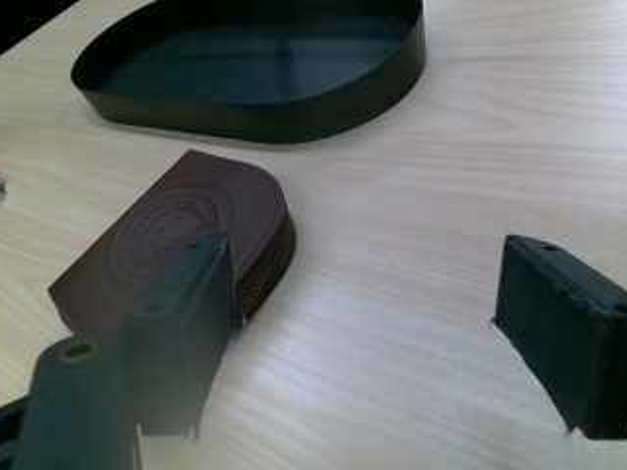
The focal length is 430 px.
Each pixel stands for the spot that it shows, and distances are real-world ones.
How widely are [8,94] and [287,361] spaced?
0.447 metres

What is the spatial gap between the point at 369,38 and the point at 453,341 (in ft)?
0.775

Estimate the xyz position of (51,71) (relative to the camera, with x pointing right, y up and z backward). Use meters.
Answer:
(-0.273, 0.171, -0.451)

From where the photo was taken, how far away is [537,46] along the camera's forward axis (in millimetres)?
252

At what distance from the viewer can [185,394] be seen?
74mm

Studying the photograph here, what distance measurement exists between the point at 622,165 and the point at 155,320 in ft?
0.672

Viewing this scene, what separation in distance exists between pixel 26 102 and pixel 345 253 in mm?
389

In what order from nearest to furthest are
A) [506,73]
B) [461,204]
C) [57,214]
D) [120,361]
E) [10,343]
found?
[120,361], [461,204], [10,343], [506,73], [57,214]

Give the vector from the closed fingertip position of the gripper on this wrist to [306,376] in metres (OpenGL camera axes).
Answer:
(-0.015, -0.049, -0.055)

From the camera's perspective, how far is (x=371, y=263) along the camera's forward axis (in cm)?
19.1

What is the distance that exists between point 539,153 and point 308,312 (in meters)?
0.134

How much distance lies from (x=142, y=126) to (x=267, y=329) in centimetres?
21.4

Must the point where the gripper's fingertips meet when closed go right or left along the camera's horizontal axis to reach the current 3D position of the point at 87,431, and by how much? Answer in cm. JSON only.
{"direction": "left", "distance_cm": 4.0}

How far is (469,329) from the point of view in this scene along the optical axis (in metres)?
0.160

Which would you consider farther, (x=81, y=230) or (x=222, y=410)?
(x=81, y=230)

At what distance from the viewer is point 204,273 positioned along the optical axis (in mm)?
86

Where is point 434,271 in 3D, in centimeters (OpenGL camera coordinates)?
(5.1, -1.5, -17.9)

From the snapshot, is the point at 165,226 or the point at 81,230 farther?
the point at 81,230

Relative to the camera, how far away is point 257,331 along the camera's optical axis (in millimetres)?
185

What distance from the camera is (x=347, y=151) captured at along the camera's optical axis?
9.49 inches

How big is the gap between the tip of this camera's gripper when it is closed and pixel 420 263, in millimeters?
79

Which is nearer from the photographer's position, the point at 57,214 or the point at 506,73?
the point at 506,73

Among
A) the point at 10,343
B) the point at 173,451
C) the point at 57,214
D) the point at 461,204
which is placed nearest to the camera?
the point at 173,451

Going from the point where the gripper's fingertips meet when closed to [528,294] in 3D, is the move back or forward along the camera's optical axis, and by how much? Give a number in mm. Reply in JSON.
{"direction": "back", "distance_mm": 28}

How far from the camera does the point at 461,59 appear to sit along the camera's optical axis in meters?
0.264

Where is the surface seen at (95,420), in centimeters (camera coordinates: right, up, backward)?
(-2.7, -2.3, -5.3)

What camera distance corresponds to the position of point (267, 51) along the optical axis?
33.8cm
